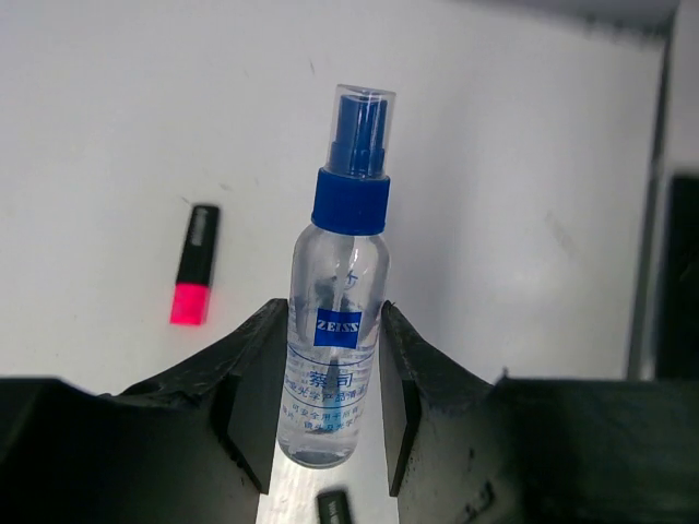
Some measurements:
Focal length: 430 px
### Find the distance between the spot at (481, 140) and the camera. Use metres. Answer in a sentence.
Along the camera's viewing axis, the spot at (481, 140) is 0.399 m out.

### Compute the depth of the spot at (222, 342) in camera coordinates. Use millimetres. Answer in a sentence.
The estimated depth of the spot at (222, 342) from the camera is 104 mm.

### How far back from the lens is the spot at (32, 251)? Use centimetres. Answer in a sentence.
The spot at (32, 251) lies at roughly 36.7 cm from the camera.

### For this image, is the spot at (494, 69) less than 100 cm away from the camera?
Yes.

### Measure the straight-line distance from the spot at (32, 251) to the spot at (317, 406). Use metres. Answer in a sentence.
Measured point to point, the spot at (32, 251) and the spot at (317, 406) are 0.354 m apart.

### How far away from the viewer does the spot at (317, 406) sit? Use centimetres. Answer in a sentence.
The distance from the camera to the spot at (317, 406) is 13.9 cm.

